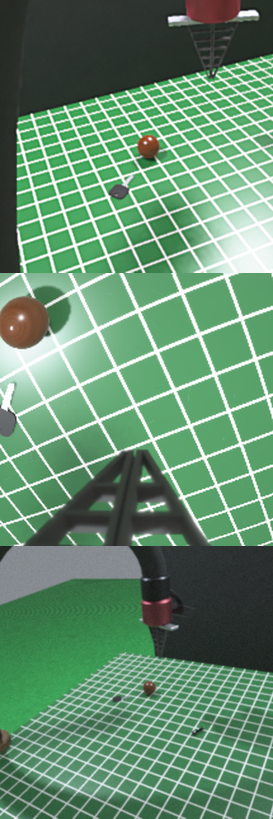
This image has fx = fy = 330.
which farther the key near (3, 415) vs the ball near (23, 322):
The key.
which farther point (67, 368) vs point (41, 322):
Point (67, 368).
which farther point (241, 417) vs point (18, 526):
Point (18, 526).
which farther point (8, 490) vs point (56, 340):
Point (8, 490).
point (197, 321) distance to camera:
0.242 m.
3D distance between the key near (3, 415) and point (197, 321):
0.189 m.
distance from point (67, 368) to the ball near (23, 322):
0.062 m.
